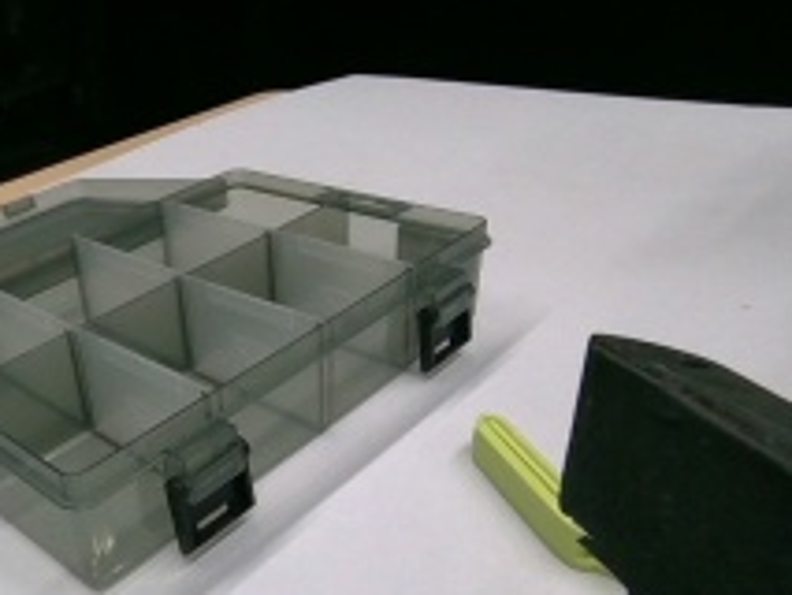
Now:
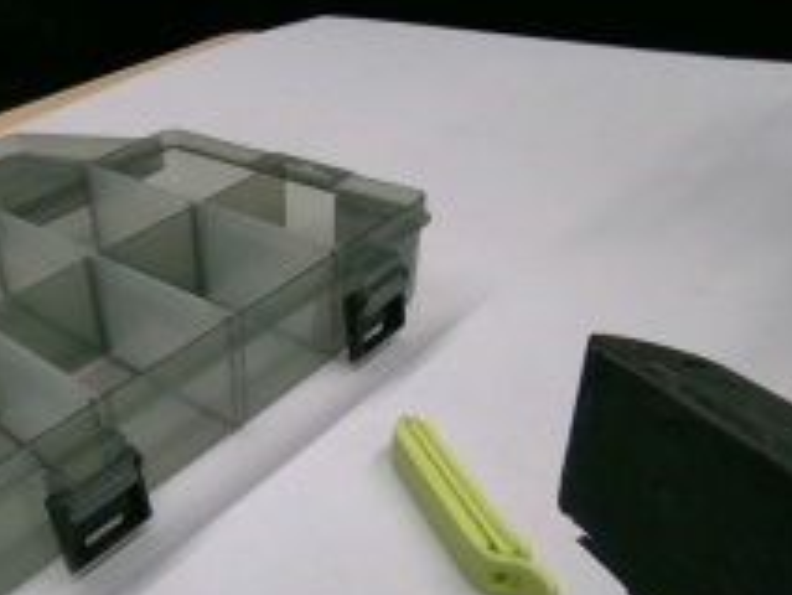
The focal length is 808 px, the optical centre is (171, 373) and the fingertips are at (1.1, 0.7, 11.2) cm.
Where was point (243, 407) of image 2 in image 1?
[328, 411]
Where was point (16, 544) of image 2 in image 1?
[132, 529]
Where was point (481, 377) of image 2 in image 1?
[548, 384]
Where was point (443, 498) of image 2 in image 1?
[532, 485]
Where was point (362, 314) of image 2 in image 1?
[435, 326]
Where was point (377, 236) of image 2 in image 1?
[443, 256]
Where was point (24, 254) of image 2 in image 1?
[110, 279]
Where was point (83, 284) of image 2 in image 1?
[172, 302]
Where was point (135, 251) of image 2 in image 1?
[216, 273]
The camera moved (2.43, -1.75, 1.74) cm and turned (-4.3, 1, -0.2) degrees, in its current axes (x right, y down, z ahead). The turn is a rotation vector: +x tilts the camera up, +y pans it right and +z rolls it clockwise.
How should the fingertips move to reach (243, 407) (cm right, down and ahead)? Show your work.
In image 1: (328, 411)
Lens distortion: small
Corrected for the turn = (328, 411) rotated by (4.3, -1, 0.2) degrees = (313, 351)
Parallax in x = 313 - 243 = 70 px
Pixels from centre = 313 - 171 = 142 px
Depth = (focal length · move right - pixels from centre · move ahead) / parallax = (808 · 2.43 - 142 · 1.74) / 70 = (1963.44 - 247.08) / 70 = 1716.36 / 70 = 24.5 cm
Right of the camera = (x - centre x) · depth / focal length = (243 - 171) · 24.5 / 808 = 2.2 cm
Down from the camera = (y - centre y) · depth / focal length = (407 - 373) · 24.5 / 808 = 1.0 cm
From the fingertips = (right, down, depth) - fingertips = (2.2, 1.0, 24.5) - (1.1, 0.7, 11.2) = (1.1, 0.3, 13.3) cm
Would the fingertips close on that exact spot? no
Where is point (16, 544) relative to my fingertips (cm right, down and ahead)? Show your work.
In image 1: (132, 529)
Lens distortion: small
Corrected for the turn = (132, 529) rotated by (4.3, -1, 0.2) degrees = (118, 467)
Parallax in x = 118 - 16 = 102 px
Pixels from centre = 118 - 171 = -53 px
Depth = (focal length · move right - pixels from centre · move ahead) / parallax = (808 · 2.43 - (-53) · 1.74) / 102 = (1963.44 - (-92.22)) / 102 = 2055.66 / 102 = 20.2 cm
Right of the camera = (x - centre x) · depth / focal length = (16 - 171) · 20.2 / 808 = -3.9 cm
Down from the camera = (y - centre y) · depth / focal length = (544 - 373) · 20.2 / 808 = 4.3 cm
From the fingertips = (right, down, depth) - fingertips = (-3.9, 4.3, 20.2) - (1.1, 0.7, 11.2) = (-5.0, 3.6, 9.0) cm
Would the fingertips close on that exact spot? no
